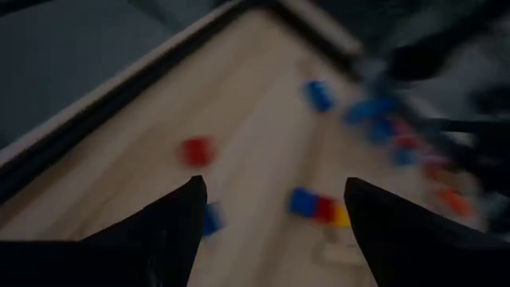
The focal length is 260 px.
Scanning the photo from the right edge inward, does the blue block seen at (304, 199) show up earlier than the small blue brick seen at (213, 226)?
yes
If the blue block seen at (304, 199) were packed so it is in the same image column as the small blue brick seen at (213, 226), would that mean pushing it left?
yes
